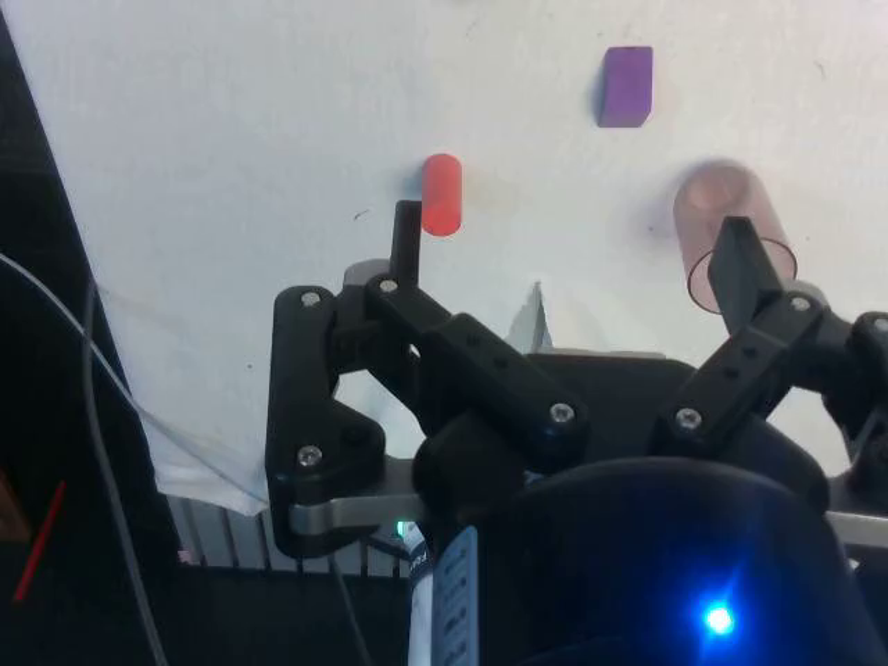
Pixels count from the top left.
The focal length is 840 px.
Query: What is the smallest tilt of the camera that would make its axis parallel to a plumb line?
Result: 45 deg
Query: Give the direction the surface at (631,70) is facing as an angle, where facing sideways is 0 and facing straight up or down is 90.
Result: 46 deg
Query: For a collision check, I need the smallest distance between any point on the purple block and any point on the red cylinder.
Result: 0.099 m
